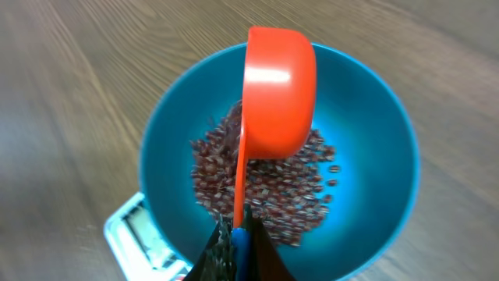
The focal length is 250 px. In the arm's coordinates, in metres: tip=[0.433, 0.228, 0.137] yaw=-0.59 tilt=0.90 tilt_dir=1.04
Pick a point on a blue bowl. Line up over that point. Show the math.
Blue bowl: pixel (361, 119)
Going straight down, the gripper lands at: (260, 252)
Offset right in the picture ≈ 0.079 m
Offset up in the picture ≈ 0.085 m
Picture right, in the arm's axes = (cos(yaw), sin(yaw)) = (cos(-0.59), sin(-0.59)) = (0.831, -0.556)
Picture up, in the arm's axes = (-sin(yaw), cos(yaw)) = (0.556, 0.831)
Move = offset right · picture right + offset up · picture up = 0.079 · (0.831, -0.556) + 0.085 · (0.556, 0.831) = (0.113, 0.027) m
New position = tip + move = (0.433, 0.228) + (0.113, 0.027) = (0.546, 0.255) m
Distance to move = √(0.113² + 0.027²) = 0.116 m
Lined up to begin with (within 0.02 m)? 0.116 ≥ 0.02, so no
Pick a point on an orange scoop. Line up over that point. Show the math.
Orange scoop: pixel (279, 65)
Going straight down, the gripper lands at: (260, 252)
Offset right in the picture ≈ 0.015 m
Offset up in the picture ≈ 0.060 m
Picture right, in the arm's axes = (cos(yaw), sin(yaw)) = (cos(-0.59), sin(-0.59)) = (0.831, -0.556)
Picture up, in the arm's axes = (-sin(yaw), cos(yaw)) = (0.556, 0.831)
Move = offset right · picture right + offset up · picture up = 0.015 · (0.831, -0.556) + 0.060 · (0.556, 0.831) = (0.046, 0.042) m
New position = tip + move = (0.433, 0.228) + (0.046, 0.042) = (0.479, 0.270) m
Distance to move = √(0.046² + 0.042²) = 0.062 m
Lined up to begin with (within 0.02 m)? 0.062 ≥ 0.02, so no
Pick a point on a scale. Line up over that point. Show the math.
Scale: pixel (150, 261)
Going straight down, the gripper lands at: (260, 252)
Offset right in the picture ≈ -0.092 m
Offset up in the picture ≈ -0.010 m
Picture right, in the arm's axes = (cos(yaw), sin(yaw)) = (cos(-0.59), sin(-0.59)) = (0.831, -0.556)
Picture up, in the arm's axes = (-sin(yaw), cos(yaw)) = (0.556, 0.831)
Move = offset right · picture right + offset up · picture up = -0.092 · (0.831, -0.556) + (-0.010) · (0.556, 0.831) = (-0.082, 0.043) m
New position = tip + move = (0.433, 0.228) + (-0.082, 0.043) = (0.351, 0.271) m
Distance to move = √((-0.082)² + 0.043²) = 0.093 m
Lined up to begin with (within 0.02 m)? 0.093 ≥ 0.02, so no
